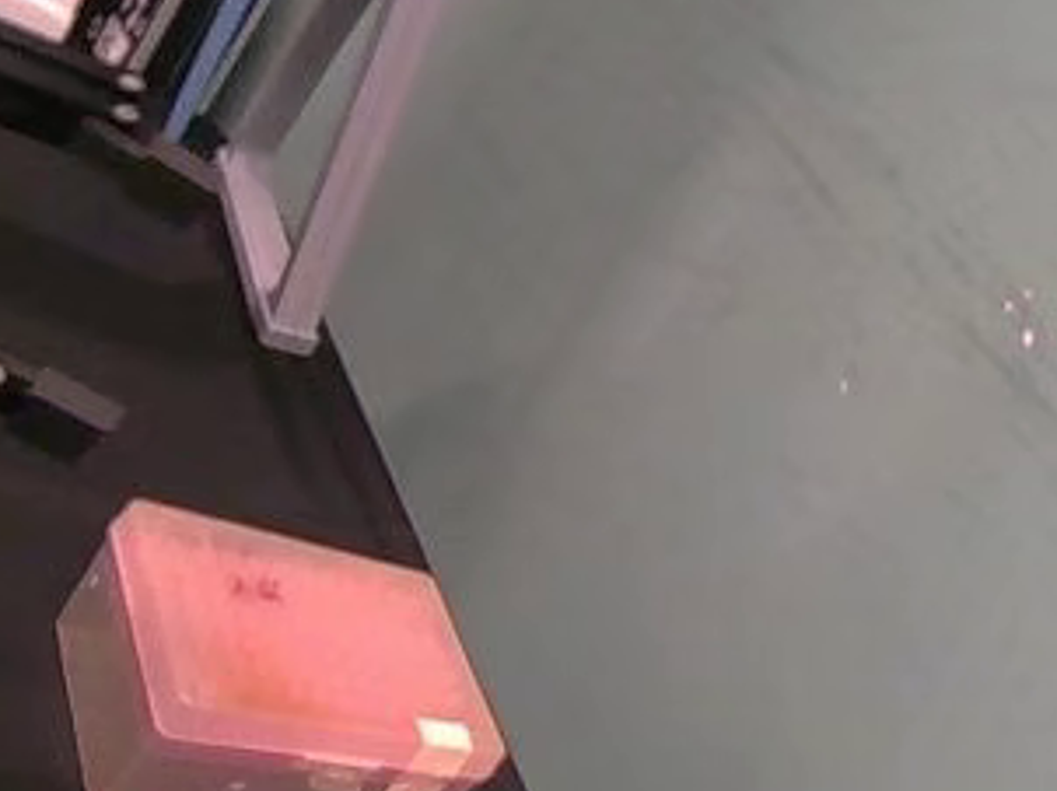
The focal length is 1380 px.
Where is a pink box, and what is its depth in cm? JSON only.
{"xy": [271, 684], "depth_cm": 38.8}
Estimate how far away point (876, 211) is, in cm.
91.4
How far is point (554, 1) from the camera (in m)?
1.205
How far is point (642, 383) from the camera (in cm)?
103.1
